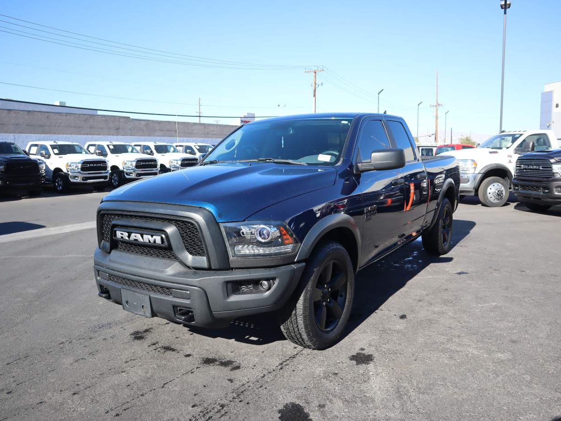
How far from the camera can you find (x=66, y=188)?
59.5 ft

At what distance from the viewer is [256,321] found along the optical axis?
4.07m

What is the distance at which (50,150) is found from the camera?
737 inches

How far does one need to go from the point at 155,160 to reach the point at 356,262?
18371 mm

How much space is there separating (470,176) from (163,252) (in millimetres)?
10466

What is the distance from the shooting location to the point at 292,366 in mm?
3252

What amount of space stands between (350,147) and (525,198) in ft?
27.3

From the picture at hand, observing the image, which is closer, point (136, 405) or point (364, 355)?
point (136, 405)

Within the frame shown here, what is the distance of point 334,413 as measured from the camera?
2.67m

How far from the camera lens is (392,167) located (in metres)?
3.86

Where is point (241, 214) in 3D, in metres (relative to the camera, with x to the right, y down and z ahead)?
(-0.25, 0.02, 2.91)

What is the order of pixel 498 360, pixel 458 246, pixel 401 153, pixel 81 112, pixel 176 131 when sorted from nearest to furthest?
pixel 498 360, pixel 401 153, pixel 458 246, pixel 176 131, pixel 81 112

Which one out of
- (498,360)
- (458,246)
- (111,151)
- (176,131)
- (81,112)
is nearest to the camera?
(498,360)

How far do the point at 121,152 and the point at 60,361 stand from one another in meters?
19.0

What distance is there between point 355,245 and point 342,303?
49 centimetres

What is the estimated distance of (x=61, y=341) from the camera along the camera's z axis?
3761mm

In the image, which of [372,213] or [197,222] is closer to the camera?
[197,222]

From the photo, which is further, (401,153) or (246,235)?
(401,153)

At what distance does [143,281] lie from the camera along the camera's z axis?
3071mm

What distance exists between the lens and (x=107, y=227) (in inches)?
136

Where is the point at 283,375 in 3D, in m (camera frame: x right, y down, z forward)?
(0.02, 1.14, 3.11)

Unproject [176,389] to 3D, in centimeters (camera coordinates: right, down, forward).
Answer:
(-68, 118, 298)

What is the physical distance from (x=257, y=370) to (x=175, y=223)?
119 centimetres
